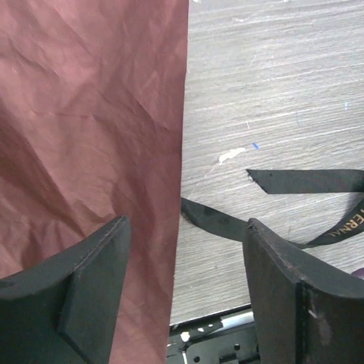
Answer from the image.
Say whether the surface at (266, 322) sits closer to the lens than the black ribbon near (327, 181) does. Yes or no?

yes

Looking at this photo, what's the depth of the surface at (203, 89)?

33.7 centimetres

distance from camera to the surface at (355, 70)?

35.7 centimetres

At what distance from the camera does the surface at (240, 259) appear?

32.5 centimetres

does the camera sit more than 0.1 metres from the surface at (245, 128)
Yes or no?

yes

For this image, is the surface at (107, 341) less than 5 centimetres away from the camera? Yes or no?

no

